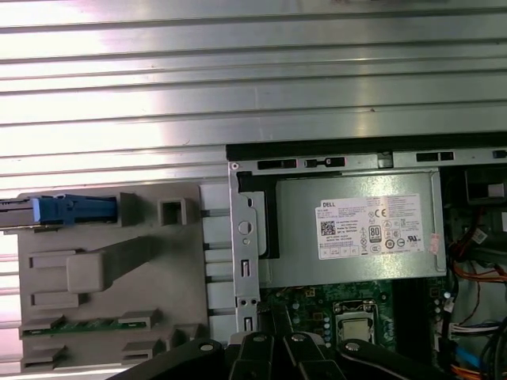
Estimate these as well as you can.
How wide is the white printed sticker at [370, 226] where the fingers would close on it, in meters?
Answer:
Somewhere near 0.041 m.
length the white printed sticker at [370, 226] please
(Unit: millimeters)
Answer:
76 mm.
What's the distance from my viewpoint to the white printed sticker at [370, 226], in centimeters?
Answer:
Its depth is about 22.4 cm.
